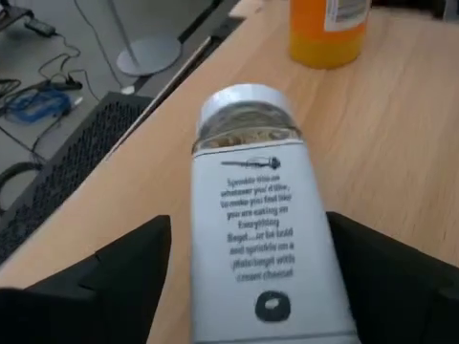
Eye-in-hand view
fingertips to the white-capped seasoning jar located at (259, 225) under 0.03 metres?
Yep
